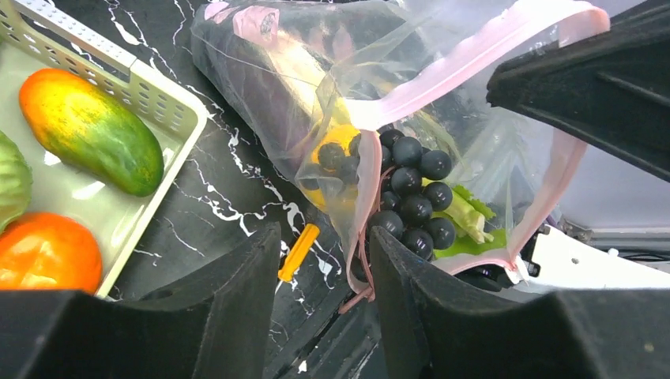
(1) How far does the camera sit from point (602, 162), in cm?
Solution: 53.3 cm.
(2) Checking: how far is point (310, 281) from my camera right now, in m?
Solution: Looks like 0.387 m.
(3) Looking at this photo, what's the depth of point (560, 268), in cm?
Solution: Approximately 32.4 cm.
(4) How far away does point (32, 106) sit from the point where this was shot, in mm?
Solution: Approximately 250 mm.
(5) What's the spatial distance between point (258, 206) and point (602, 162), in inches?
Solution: Roughly 21.2 in.
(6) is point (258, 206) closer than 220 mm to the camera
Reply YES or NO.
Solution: NO.
